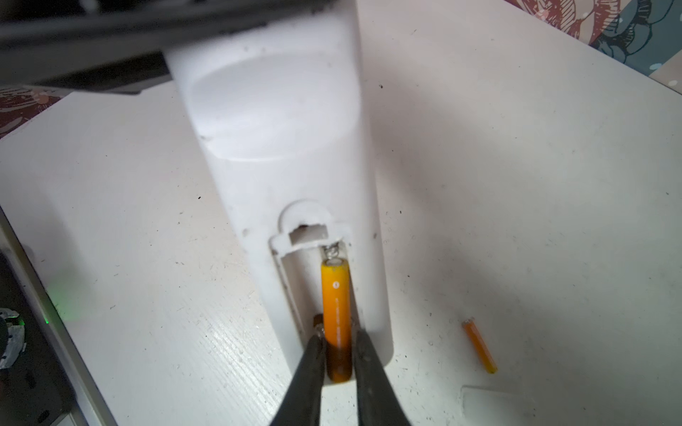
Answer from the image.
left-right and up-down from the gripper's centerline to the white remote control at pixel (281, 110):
15 mm to the left / 81 mm up
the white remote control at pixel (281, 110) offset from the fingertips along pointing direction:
6 mm
